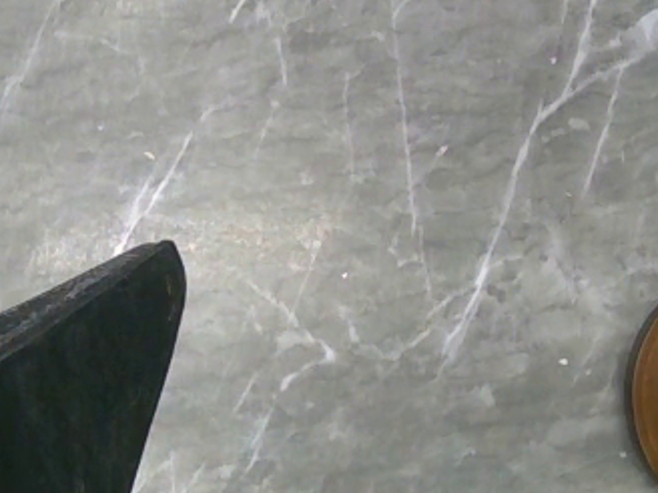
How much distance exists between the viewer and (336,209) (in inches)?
13.81

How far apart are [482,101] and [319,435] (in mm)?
149

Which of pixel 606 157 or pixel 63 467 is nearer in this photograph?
pixel 63 467

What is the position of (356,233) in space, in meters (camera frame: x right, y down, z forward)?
(0.012, -0.006, 0.350)

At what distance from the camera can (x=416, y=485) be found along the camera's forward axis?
0.344 m

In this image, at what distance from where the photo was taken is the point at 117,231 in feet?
1.149

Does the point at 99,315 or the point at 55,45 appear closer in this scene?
the point at 99,315

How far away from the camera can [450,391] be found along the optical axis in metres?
0.347

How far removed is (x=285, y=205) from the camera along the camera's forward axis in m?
0.351

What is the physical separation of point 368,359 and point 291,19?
0.141 metres

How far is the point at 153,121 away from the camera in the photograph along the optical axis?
35.3 cm

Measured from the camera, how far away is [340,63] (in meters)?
0.354

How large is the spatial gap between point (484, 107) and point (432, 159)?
1.24 inches

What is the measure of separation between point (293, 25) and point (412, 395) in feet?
0.516

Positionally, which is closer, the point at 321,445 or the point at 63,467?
the point at 63,467

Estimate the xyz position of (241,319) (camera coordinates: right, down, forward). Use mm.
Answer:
(-32, 28, 348)

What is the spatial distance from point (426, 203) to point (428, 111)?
3.8cm

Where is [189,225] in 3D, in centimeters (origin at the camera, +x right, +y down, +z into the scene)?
(-5.3, -0.9, 35.0)

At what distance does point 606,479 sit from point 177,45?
0.246 metres

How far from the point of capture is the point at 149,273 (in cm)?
14.1

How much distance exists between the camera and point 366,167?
0.352 m
